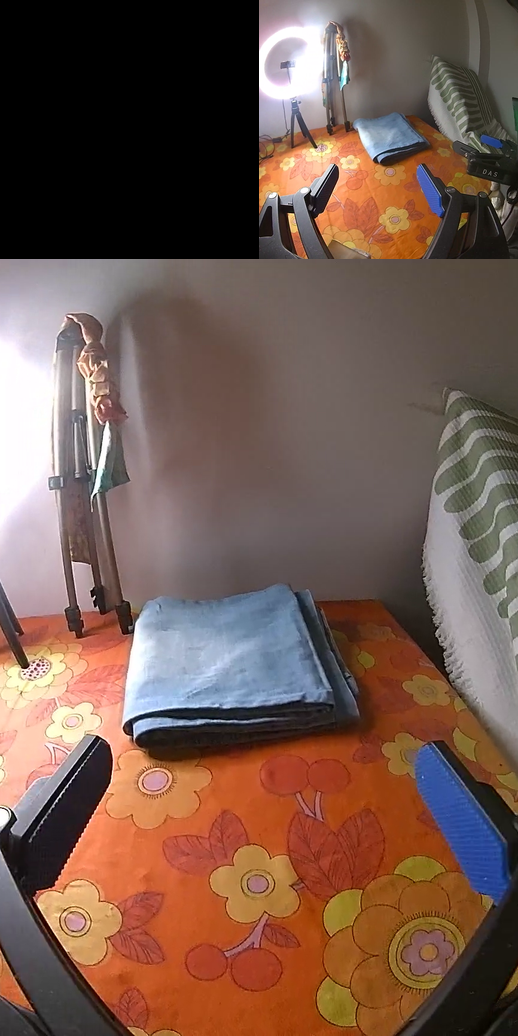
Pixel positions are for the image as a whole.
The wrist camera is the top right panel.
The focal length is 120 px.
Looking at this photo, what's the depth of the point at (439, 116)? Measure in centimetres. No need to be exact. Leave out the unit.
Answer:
62
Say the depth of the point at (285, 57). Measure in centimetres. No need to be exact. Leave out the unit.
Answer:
31
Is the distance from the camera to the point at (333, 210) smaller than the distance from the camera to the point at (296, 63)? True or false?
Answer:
true
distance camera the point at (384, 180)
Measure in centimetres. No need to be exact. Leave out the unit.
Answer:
32
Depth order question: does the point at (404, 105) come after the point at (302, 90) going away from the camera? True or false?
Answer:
true
